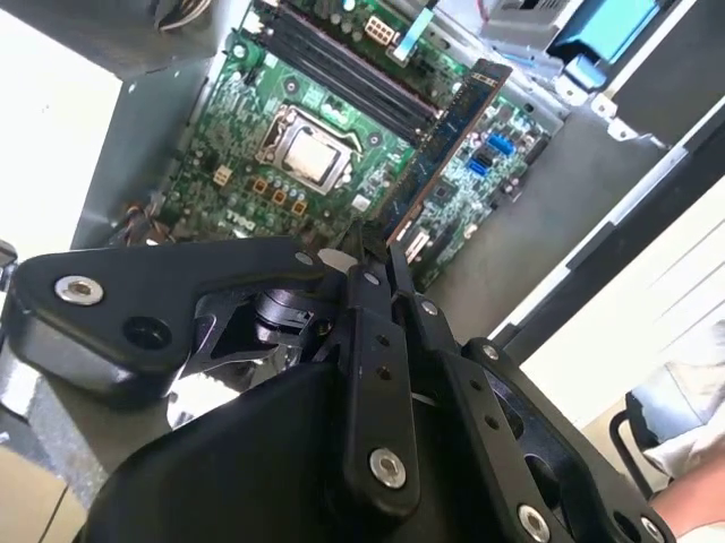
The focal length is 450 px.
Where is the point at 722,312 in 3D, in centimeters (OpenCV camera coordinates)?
(38.2, 4.5, 46.9)

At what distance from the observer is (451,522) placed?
6.7 cm

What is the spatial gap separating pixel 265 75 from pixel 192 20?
0.059 metres

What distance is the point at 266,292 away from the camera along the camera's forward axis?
0.336 ft

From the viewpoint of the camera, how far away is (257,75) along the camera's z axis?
0.334 metres

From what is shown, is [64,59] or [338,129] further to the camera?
[338,129]

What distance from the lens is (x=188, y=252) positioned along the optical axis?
0.293ft

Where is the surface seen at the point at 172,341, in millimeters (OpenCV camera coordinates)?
(-29, 11, 69)

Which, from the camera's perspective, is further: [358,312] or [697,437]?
[697,437]

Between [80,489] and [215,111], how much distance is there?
13.17 inches

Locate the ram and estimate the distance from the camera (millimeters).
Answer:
(449, 141), 148 millimeters

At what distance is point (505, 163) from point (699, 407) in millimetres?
699

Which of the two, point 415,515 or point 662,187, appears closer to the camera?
point 415,515

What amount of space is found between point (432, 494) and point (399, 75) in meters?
0.320

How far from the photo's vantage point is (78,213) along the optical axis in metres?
0.238

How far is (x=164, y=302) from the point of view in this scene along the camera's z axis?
0.075 metres

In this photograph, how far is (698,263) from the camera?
44.2 centimetres

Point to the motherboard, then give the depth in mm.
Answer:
(225, 135), 357 mm

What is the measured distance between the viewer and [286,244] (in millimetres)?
111
